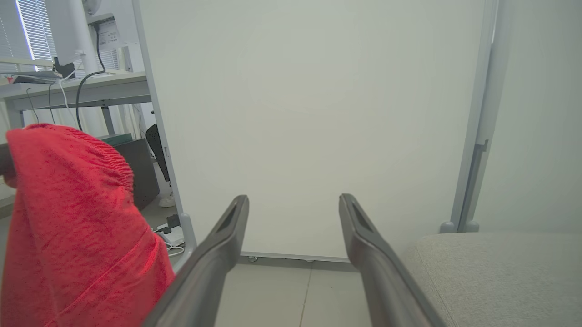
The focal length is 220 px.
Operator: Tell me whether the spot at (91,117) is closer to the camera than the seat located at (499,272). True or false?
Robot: False.
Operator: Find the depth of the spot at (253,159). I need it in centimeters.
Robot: 74.7 centimeters.
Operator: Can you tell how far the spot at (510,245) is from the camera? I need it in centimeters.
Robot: 38.1 centimeters.
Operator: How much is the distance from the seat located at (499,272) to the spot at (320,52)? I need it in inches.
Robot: 23.4 inches.
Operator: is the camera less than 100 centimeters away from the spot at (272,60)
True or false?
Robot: True.
